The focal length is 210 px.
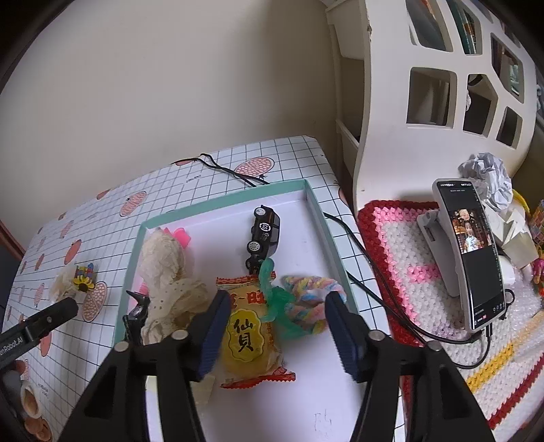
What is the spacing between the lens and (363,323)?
8.3 cm

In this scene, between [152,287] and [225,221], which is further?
[225,221]

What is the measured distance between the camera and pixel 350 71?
0.314 m

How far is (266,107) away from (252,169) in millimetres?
191

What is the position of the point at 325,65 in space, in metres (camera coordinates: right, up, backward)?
(0.105, 0.373, -0.321)

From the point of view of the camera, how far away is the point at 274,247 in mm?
200

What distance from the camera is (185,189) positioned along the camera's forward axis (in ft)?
1.099

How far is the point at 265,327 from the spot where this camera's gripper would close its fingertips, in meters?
0.036

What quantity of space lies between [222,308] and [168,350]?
3.9 centimetres

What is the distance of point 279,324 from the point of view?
0.153 meters

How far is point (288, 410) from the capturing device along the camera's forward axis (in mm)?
125

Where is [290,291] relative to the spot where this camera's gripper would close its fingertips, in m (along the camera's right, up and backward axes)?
(0.011, -0.007, -0.042)

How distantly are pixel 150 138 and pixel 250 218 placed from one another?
1.337 ft

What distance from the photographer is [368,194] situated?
0.234 metres

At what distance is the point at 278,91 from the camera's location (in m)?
0.374

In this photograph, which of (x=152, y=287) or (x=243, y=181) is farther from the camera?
(x=243, y=181)

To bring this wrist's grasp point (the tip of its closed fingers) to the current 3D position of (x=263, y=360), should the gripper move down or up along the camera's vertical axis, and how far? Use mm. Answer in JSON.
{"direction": "down", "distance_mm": 50}

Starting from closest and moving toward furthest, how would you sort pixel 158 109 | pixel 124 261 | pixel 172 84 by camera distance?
pixel 124 261 < pixel 172 84 < pixel 158 109

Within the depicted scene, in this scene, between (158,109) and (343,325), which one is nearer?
(343,325)

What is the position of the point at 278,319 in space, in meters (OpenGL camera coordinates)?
(0.002, -0.062, -0.154)

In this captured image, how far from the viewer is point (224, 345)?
14.4 centimetres

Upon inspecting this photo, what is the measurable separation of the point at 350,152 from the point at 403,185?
19.3 centimetres

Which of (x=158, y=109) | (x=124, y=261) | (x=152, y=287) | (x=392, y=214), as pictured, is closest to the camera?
(x=152, y=287)

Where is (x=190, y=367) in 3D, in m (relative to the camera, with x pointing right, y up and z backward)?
(-0.031, -0.047, -0.062)

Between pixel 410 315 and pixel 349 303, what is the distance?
77mm

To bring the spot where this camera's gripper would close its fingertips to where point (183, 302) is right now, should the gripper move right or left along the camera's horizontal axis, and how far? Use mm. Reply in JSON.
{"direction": "left", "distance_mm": 76}

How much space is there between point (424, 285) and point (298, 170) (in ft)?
0.795
